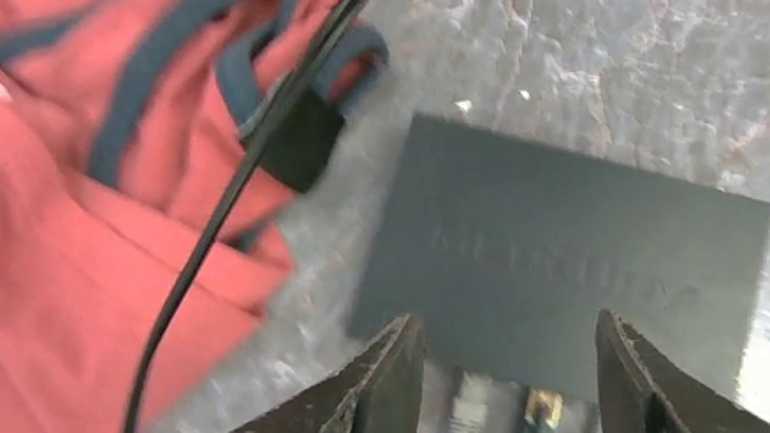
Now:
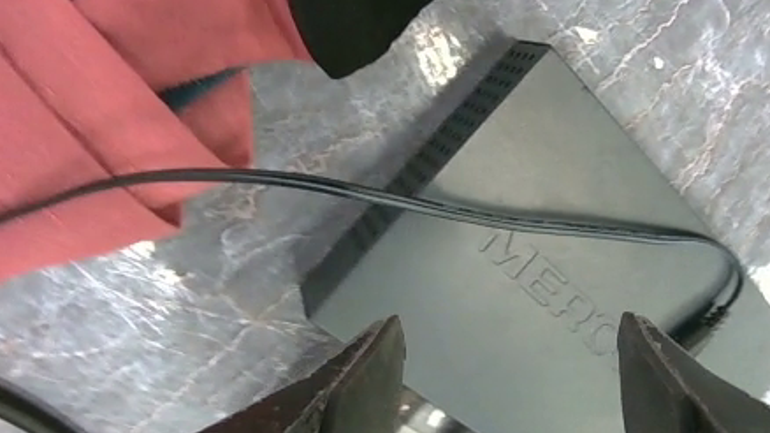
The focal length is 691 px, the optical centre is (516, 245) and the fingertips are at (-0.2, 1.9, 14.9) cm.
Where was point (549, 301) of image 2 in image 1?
[517, 266]
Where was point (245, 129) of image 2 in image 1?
[285, 256]
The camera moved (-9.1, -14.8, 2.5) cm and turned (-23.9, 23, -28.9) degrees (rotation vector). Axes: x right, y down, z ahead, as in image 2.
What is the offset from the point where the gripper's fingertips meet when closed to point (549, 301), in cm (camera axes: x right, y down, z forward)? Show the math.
In image 1: (517, 266)
Lens distortion: small
With the camera's turn undone = (517, 266) rotated by (23.9, -23, 28.9) degrees = (290, -120)
Shift in y = -120 − 301 = -421 px
Pixels from centre = -120 − 245 = -365 px
Depth = (focal length × move down − pixels from centre × move ahead) ÷ shift = (691 × (-14.8) − (-365) × 2.5) ÷ (-421) = (-10226.8 − (-912.5)) ÷ (-421) = -9314.3 ÷ (-421) = 22.1 cm
Right of the camera = (x − centre x) × depth ÷ focal length = (549 − 516) × 22.1 ÷ 691 = 1.1 cm
Down from the camera = (y − centre y) × depth ÷ focal length = (301 − 245) × 22.1 ÷ 691 = 1.8 cm
From the fingertips = (right, down, depth) − fingertips = (1.1, 1.8, 22.1) − (-0.2, 1.9, 14.9) = (1.3, -0.1, 7.2) cm
Between the fingers? no
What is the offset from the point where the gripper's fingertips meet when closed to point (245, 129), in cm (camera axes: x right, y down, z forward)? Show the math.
In image 1: (285, 256)
Lens distortion: small
With the camera's turn undone = (285, 256) rotated by (23.9, -23, 28.9) degrees = (-24, -343)
Shift in y = -343 − 129 = -472 px
Pixels from centre = -343 − 245 = -588 px
Depth = (focal length × move down − pixels from centre × move ahead) ÷ shift = (691 × (-14.8) − (-588) × 2.5) ÷ (-472) = (-10226.8 − (-1470)) ÷ (-472) = -8756.8 ÷ (-472) = 18.6 cm
Right of the camera = (x − centre x) × depth ÷ focal length = (245 − 516) × 18.6 ÷ 691 = -7.3 cm
Down from the camera = (y − centre y) × depth ÷ focal length = (129 − 245) × 18.6 ÷ 691 = -3.1 cm
From the fingertips = (right, down, depth) − fingertips = (-7.3, -3.1, 18.6) − (-0.2, 1.9, 14.9) = (-7.1, -5.0, 3.7) cm
Between the fingers? no
